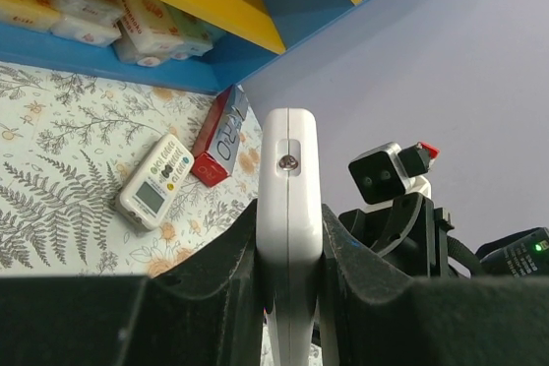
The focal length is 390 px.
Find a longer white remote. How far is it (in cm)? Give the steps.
Location: (288, 233)
Opposite edges: (256, 243), (322, 243)
Span in pixels = 322 − 256 = 66 px
Physical span ≈ 1.6 cm
Distance = focal length × physical span / span in pixels = 390 × 1.6 / 66 = 9.5 cm
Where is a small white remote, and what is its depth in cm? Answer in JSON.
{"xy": [144, 200], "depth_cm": 37.8}
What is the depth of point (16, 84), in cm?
34.0
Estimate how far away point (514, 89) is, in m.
0.62
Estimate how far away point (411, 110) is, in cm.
68.6
